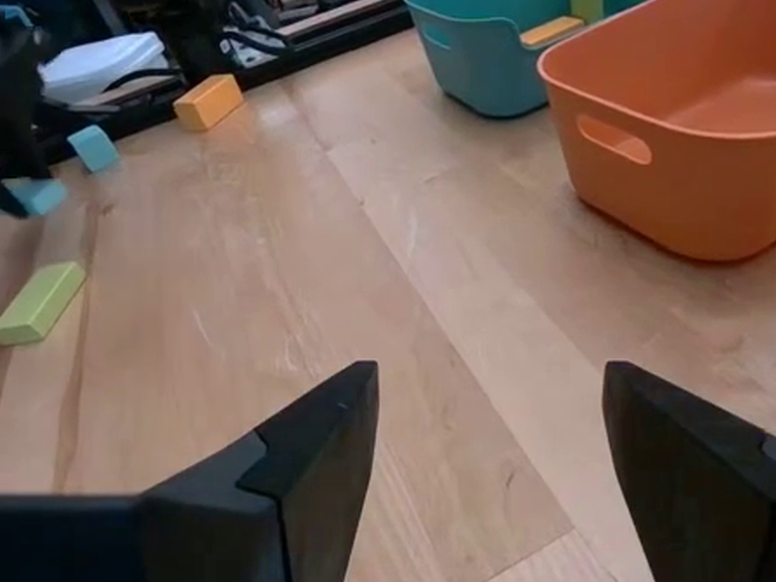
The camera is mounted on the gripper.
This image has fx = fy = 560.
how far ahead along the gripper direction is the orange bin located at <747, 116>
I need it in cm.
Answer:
27.5 centimetres
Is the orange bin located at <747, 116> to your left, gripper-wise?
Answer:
Nope
